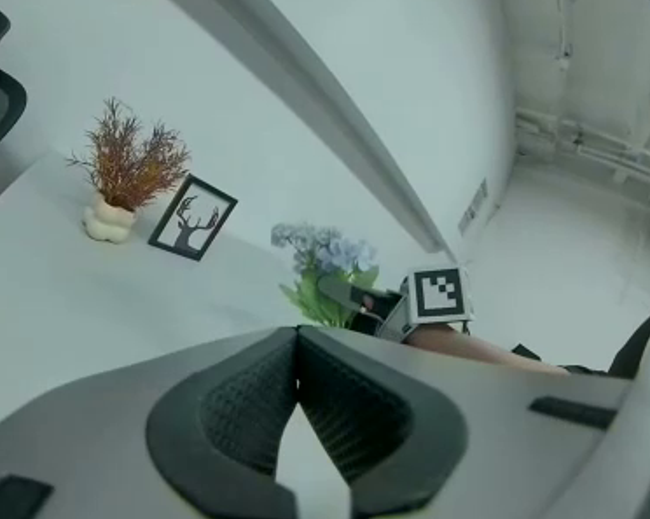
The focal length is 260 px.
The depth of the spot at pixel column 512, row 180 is 281.3 cm.
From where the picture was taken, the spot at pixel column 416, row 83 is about 104.9 cm away.
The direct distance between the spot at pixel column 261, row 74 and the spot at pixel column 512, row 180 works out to 327.6 cm.
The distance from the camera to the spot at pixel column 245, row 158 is 89.4 cm.
